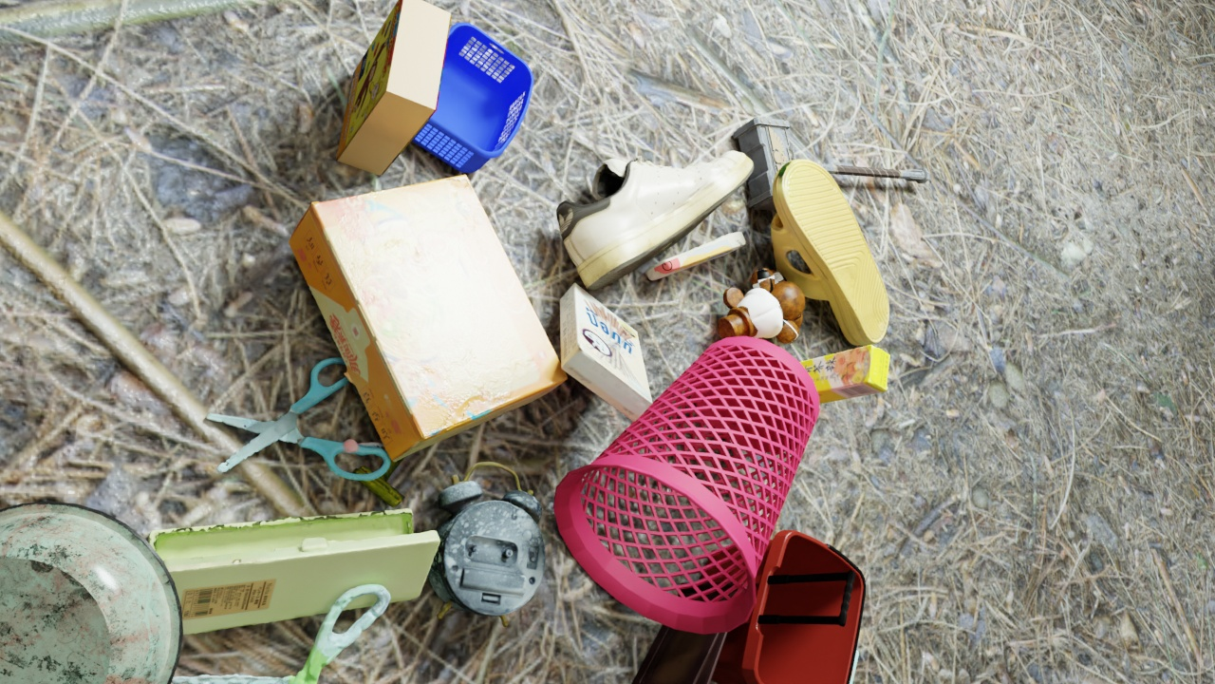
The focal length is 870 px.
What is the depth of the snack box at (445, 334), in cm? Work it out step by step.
Edge pixels: (371, 191), (474, 427)
Real size across the line of sight ≈ 20.6 cm
Size in pixels = √((474 - 371)² + (427 - 191)²) = 257 px
Distance from the camera = focal length × real size / size in pixels = 870 × 20.6 / 257 = 69.7 cm
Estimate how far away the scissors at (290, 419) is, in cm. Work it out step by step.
Edge pixels: (217, 468), (391, 467)
Real size across the line of sight ≈ 13.2 cm
Size in pixels = √((391 - 217)² + (468 - 467)²) = 174 px
Distance from the camera = focal length × real size / size in pixels = 870 × 13.2 / 174 = 66.0 cm
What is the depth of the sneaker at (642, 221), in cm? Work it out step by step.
Edge pixels: (576, 271), (748, 156)
Real size across the line of sight ≈ 20.6 cm
Size in pixels = √((748 - 576)² + (271 - 156)²) = 207 px
Distance from the camera = focal length × real size / size in pixels = 870 × 20.6 / 207 = 86.6 cm
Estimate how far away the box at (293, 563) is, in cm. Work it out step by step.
Edge pixels: (166, 569), (439, 545)
Real size across the line of sight ≈ 19.4 cm
Size in pixels = √((439 - 166)² + (569 - 545)²) = 274 px
Distance from the camera = focal length × real size / size in pixels = 870 × 19.4 / 274 = 61.6 cm
